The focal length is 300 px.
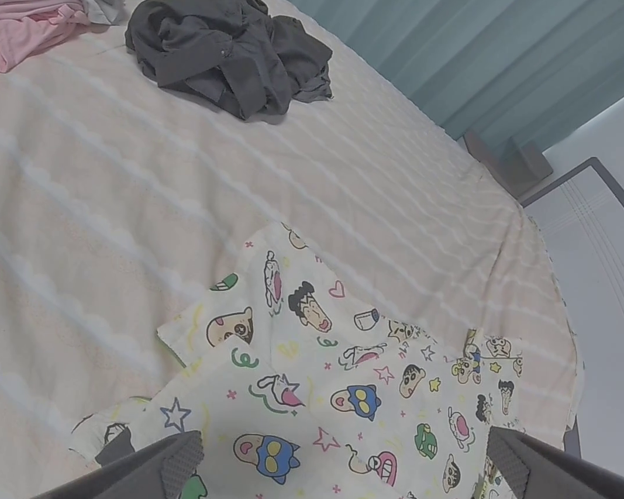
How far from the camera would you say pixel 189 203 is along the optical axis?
0.321 m

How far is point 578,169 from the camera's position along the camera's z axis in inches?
41.06

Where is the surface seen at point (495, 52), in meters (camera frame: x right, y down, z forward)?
(0.796, -0.919, 1.112)

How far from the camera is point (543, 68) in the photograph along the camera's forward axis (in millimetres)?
1092

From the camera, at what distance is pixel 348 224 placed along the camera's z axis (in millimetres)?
459

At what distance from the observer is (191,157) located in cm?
35.6

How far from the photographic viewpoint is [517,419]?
413 millimetres

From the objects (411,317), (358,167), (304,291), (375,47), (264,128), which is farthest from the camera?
(375,47)

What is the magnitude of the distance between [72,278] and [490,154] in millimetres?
1760

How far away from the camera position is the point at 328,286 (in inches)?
14.20

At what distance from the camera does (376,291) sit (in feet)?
1.341

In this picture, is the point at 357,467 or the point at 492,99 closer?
the point at 357,467

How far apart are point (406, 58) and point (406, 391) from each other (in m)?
1.422

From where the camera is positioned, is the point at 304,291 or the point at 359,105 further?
the point at 359,105

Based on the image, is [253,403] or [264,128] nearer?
[253,403]

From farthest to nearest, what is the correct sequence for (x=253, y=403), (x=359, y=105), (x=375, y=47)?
(x=375, y=47) → (x=359, y=105) → (x=253, y=403)

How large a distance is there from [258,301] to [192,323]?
2.62 inches

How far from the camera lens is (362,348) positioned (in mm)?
331

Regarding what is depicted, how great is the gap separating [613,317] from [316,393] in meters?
0.943

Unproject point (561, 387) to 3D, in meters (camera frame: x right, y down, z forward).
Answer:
(0.523, 0.280, 0.469)

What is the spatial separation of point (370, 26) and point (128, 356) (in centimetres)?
149.5

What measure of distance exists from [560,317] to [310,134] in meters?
0.677

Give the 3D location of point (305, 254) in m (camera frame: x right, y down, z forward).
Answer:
(-0.008, 0.005, 0.360)
